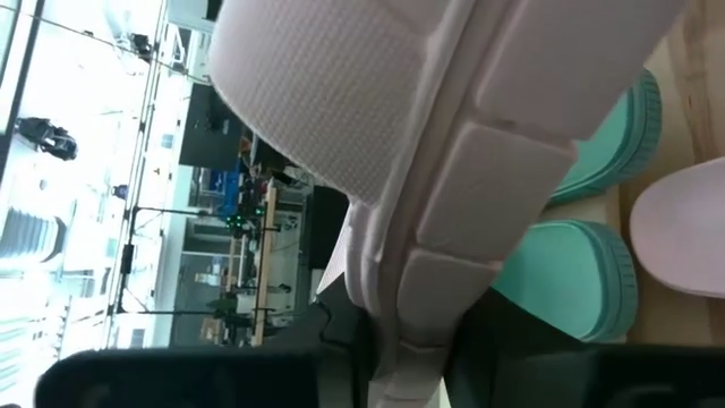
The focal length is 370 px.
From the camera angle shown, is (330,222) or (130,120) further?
(130,120)

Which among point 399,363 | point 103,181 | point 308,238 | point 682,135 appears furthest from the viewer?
point 103,181

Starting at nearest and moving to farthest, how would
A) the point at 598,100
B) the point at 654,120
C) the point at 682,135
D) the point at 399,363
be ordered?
the point at 598,100 → the point at 399,363 → the point at 654,120 → the point at 682,135

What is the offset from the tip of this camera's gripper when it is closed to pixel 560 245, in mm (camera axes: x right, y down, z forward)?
(119, 6, 133)

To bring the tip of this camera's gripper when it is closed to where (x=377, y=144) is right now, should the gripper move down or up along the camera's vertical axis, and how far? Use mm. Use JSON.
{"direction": "up", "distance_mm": 29}

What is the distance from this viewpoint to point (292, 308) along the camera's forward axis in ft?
9.65

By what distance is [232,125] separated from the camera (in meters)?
2.88

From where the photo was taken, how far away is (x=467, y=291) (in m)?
0.07

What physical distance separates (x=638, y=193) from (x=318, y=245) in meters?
2.43

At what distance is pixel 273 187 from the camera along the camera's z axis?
116.62 inches

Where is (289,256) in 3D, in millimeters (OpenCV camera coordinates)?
(-640, 411, 3072)

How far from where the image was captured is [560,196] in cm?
25.6

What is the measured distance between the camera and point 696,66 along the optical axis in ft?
0.81

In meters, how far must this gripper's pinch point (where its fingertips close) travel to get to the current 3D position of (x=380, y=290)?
0.04

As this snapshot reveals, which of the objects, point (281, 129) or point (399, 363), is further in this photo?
point (399, 363)

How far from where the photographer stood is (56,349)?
12.215 feet

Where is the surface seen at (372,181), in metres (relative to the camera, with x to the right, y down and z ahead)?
(0.001, -0.004, 0.061)

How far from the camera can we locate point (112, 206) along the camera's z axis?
3905 mm

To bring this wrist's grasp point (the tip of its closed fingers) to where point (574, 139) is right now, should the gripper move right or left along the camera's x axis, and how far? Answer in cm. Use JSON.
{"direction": "right", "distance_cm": 2.2}

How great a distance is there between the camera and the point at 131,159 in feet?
12.88

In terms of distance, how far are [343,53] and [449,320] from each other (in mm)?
55

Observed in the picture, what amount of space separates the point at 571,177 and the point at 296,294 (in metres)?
2.85

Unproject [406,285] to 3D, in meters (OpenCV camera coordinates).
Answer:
(0.008, 0.015, 0.070)

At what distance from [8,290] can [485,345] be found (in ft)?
13.75

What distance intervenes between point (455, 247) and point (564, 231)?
21.0cm

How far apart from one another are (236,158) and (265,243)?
27.98 inches

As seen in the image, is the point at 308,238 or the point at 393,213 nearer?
the point at 393,213
